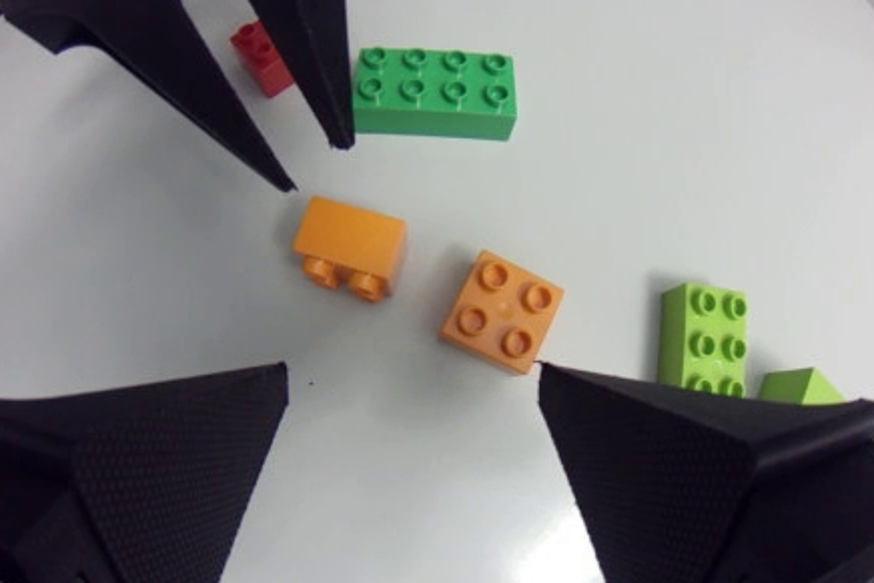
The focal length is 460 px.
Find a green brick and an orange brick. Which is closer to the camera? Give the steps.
Green brick: pixel (425, 91), depth ≈ 16.4 cm
Orange brick: pixel (502, 313), depth ≈ 14.4 cm
Depths: 14.4 < 16.4
Answer: orange brick
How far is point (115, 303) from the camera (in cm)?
16.2
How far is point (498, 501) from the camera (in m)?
0.14
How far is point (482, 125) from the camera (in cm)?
17.3
